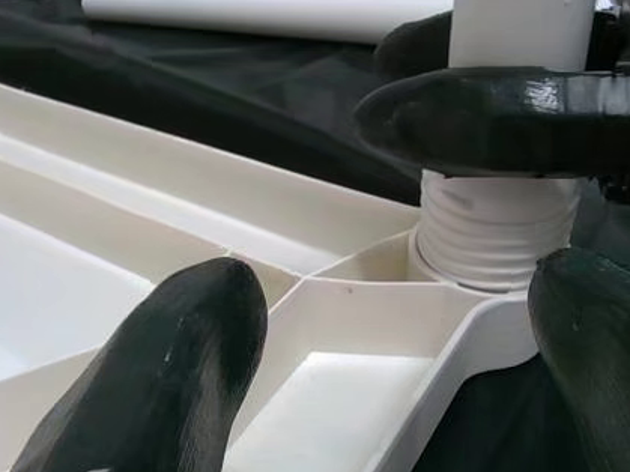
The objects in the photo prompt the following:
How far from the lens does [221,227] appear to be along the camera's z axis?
28.1 centimetres

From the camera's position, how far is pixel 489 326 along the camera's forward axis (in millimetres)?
185

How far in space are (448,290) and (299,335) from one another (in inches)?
2.01

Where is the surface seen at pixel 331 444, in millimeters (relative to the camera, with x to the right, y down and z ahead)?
(5, 60, 175)

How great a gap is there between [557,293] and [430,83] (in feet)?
0.231

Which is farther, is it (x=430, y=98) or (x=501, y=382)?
(x=501, y=382)

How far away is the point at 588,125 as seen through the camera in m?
0.127

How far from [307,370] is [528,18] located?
125 mm

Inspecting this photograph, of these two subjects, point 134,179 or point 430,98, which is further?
point 134,179

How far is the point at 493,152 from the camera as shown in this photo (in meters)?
0.136

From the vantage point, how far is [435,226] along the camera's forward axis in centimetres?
19.0

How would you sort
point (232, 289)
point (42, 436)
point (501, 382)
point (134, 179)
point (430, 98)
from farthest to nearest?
point (134, 179) > point (501, 382) > point (430, 98) > point (232, 289) > point (42, 436)

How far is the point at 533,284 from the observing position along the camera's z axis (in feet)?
0.331

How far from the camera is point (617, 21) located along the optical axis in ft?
0.466

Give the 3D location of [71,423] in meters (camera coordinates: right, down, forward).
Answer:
(-0.024, 0.018, 0.061)

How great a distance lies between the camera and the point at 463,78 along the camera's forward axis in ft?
0.453

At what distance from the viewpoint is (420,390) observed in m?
0.163

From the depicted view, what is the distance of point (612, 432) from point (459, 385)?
4.63 inches

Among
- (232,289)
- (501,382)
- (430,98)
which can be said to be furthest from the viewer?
(501,382)

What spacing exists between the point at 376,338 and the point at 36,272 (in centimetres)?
15.1

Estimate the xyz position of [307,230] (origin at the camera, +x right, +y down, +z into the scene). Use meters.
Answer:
(-0.003, -0.002, 0.260)

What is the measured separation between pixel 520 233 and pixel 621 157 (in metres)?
0.051
